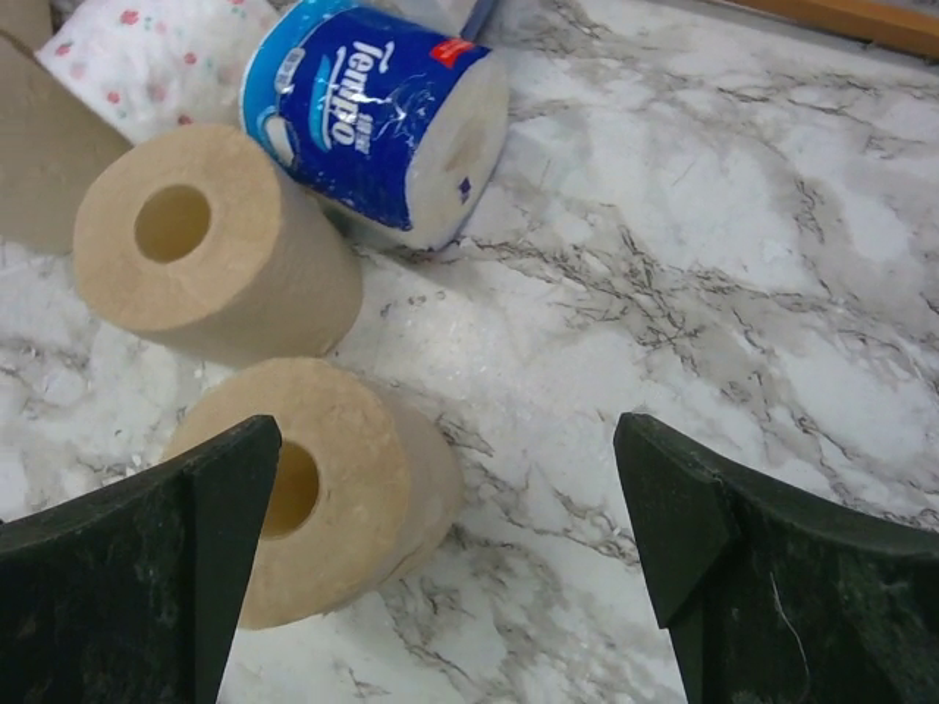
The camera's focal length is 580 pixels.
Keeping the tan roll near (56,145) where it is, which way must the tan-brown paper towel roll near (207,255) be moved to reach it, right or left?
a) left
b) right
a
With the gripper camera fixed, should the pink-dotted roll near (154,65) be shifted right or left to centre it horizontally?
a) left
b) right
b
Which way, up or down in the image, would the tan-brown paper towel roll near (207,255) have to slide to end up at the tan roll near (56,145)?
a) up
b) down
a
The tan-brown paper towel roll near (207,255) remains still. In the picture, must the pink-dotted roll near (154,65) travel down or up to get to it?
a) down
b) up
a
